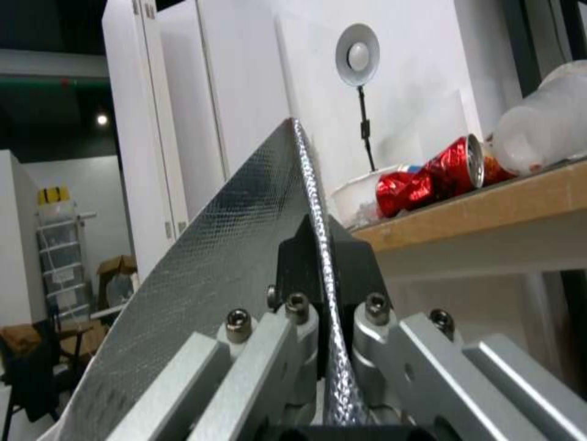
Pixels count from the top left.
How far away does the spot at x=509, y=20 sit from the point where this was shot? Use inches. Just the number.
33.0
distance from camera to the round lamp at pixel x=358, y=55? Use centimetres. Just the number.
81.1
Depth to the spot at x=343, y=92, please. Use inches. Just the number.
50.0
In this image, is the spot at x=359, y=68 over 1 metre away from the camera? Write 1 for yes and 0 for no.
0
